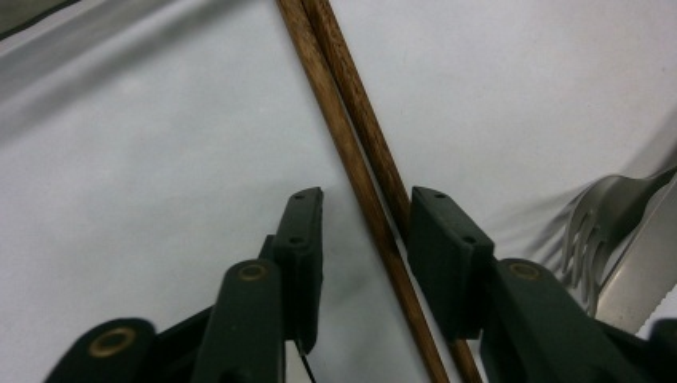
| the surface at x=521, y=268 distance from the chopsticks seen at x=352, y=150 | 6.2 centimeters |
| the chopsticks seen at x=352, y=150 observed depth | 11.2 centimeters |
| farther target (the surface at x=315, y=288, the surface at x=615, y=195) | the surface at x=615, y=195 |
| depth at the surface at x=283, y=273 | 7.1 centimeters |
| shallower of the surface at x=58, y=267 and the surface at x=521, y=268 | the surface at x=521, y=268 |
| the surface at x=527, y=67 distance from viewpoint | 12.2 centimeters |
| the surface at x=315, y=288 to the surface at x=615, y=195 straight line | 11.8 centimeters |
